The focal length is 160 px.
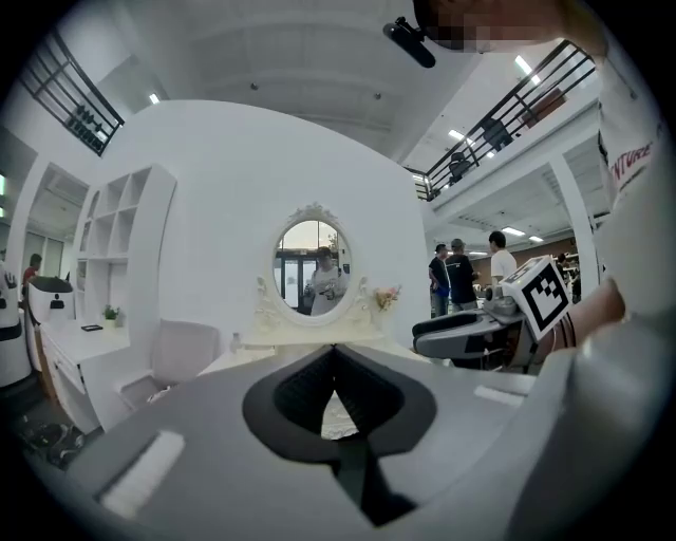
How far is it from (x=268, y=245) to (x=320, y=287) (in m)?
0.377

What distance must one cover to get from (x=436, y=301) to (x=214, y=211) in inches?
133.04

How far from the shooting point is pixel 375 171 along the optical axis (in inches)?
42.84

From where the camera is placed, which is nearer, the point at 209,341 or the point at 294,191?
the point at 209,341

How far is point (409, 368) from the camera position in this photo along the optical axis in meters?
0.070

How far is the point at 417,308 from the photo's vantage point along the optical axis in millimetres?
970

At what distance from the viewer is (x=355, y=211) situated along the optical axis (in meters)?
1.001

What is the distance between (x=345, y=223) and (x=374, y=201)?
285mm

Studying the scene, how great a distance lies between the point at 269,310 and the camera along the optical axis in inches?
31.79

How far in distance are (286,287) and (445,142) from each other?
571.6cm

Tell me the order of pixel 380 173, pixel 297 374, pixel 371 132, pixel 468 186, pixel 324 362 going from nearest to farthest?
pixel 297 374 < pixel 324 362 < pixel 380 173 < pixel 468 186 < pixel 371 132

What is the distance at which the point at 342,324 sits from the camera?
86.2 centimetres

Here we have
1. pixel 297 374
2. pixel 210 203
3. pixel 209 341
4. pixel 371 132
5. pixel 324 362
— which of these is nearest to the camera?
pixel 297 374

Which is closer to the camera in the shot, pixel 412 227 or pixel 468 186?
pixel 412 227

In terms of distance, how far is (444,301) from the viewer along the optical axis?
256.4cm

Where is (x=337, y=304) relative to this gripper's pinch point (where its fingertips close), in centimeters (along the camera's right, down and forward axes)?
(0.8, 15.7, 79.4)

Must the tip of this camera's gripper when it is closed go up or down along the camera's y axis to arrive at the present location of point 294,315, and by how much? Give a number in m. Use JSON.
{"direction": "down", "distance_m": 0.197}

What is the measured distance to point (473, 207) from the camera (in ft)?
7.177

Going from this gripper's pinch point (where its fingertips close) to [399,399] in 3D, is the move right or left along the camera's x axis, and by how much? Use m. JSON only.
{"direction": "right", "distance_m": 0.019}

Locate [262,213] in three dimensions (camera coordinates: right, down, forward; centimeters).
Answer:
(-43.9, -33.2, 89.8)

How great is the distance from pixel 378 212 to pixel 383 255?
0.974 feet

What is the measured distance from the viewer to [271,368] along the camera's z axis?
72mm

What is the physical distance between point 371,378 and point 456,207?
341.8 centimetres

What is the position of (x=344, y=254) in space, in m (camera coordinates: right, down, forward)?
(0.062, -0.086, 0.960)

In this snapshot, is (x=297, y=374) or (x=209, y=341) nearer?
(x=297, y=374)

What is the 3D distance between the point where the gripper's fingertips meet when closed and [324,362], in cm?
2.2

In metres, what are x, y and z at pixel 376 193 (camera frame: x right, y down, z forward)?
(0.297, -0.529, 1.053)
